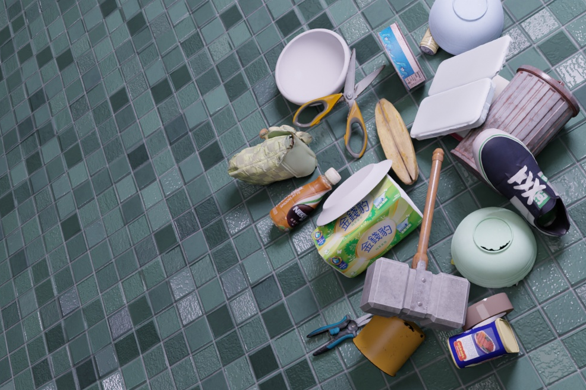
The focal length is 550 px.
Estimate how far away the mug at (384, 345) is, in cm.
99.3
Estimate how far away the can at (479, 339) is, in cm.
91.5
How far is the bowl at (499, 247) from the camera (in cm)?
95.5
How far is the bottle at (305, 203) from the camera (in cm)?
113.5
